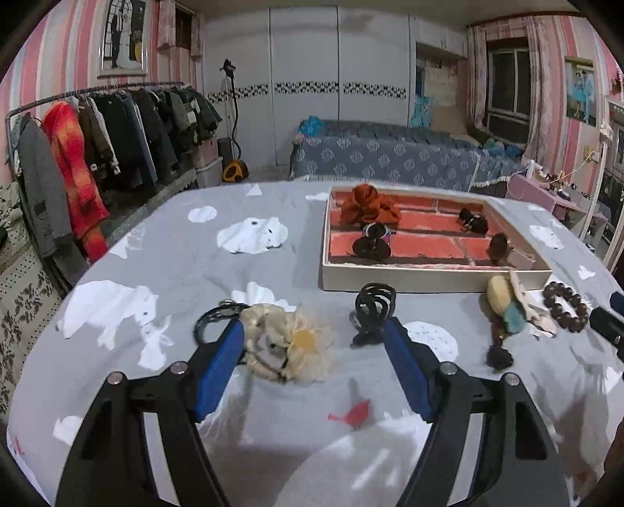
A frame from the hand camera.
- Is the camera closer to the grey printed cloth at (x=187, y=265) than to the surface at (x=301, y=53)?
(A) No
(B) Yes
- (B)
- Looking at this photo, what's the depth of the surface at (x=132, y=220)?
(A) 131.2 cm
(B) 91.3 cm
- (A)
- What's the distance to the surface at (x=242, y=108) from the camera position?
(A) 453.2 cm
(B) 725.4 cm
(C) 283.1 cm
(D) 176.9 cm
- (C)
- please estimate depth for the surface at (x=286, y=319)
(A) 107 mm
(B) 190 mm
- (B)
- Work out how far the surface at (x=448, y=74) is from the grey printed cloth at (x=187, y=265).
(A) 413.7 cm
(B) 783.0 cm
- (A)
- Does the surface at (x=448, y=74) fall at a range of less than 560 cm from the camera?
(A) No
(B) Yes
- (B)
